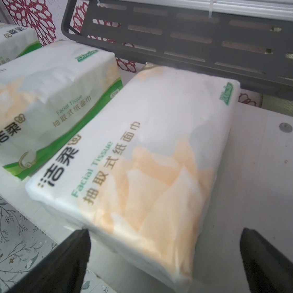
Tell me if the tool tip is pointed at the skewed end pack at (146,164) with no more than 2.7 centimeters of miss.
No.
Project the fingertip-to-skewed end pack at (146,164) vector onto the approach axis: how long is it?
About 1.1 centimeters.
